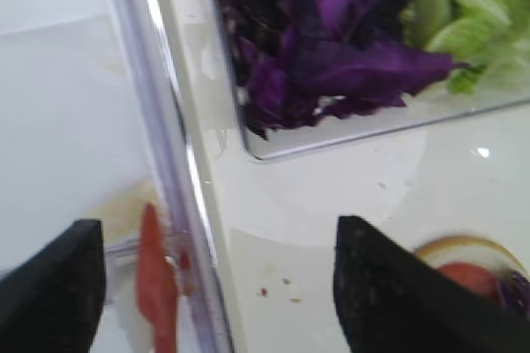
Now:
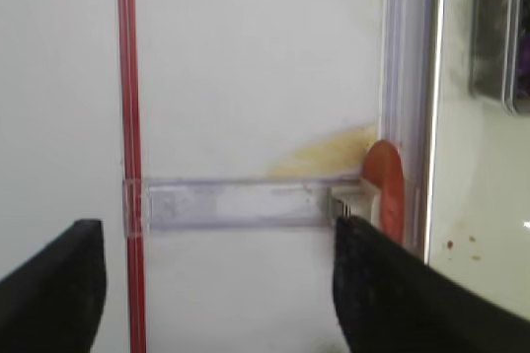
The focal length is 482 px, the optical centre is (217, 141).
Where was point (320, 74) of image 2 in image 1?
[68, 135]
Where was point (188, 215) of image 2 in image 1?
out of view
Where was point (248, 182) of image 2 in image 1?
hidden
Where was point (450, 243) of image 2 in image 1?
[264, 290]
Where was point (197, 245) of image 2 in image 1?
out of view
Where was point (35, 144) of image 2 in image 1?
out of view
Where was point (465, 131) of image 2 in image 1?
[250, 167]
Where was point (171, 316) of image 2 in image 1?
out of view
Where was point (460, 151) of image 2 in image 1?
[250, 190]
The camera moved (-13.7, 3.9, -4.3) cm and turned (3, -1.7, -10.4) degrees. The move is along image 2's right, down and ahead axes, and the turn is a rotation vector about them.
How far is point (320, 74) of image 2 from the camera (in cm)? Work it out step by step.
Same point in image 1: (68, 135)
Lens distortion: small
Corrected for the turn = (68, 135) rotated by (-3, 1.7, 10.4) degrees = (85, 135)
Disparity in x = 85 - 320 = -235 px
Pixels from centre = 85 - 217 = -132 px
Depth = (focal length * move right - pixels from centre * move ahead) / disparity = (482 * (-13.7) - (-132) * (-4.3)) / (-235) = (-6603.4 - 567.6) / (-235) = -7171 / (-235) = 30.5 cm
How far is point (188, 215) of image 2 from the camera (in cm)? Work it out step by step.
Same point in image 1: out of view, so can't triangulate
Depth by eye ~ 32.1 cm
